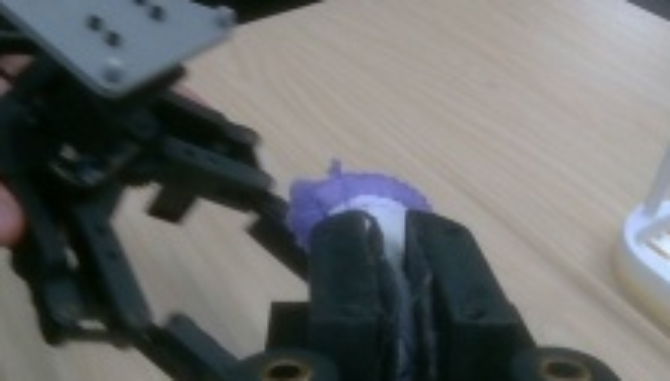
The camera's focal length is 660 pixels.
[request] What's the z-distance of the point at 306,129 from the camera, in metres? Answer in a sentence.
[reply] Along the camera's viewing axis, the point at 306,129 is 0.459 m out.
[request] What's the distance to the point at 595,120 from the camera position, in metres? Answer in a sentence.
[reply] The point at 595,120 is at a depth of 0.473 m.
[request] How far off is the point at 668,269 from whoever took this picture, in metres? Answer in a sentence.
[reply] The camera sees the point at 668,269 at a depth of 0.335 m.
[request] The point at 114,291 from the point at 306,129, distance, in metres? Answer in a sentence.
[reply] The real-world distance between the point at 114,291 and the point at 306,129 is approximately 0.258 m.
